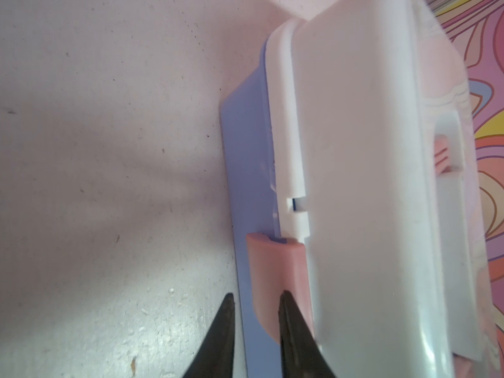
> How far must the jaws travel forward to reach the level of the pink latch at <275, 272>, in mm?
10 mm.
